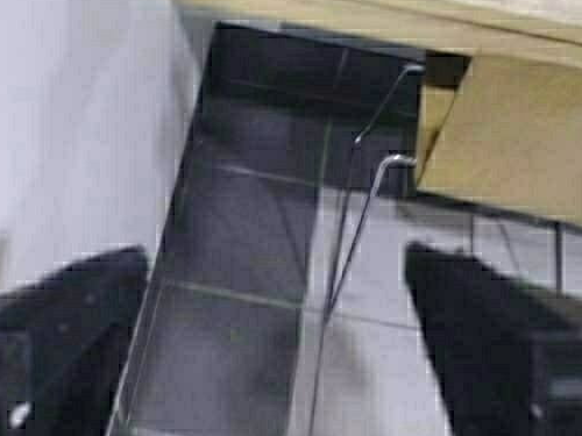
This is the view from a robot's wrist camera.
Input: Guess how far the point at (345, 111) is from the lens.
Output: It's about 157.6 centimetres away.
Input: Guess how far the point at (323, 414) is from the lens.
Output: It's about 127.6 centimetres away.
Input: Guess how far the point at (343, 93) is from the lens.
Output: It's about 155.9 centimetres away.
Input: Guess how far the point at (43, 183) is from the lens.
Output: It's about 54.0 centimetres away.
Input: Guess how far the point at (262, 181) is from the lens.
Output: It's about 147.1 centimetres away.
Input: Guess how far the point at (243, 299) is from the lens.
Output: It's about 135.1 centimetres away.
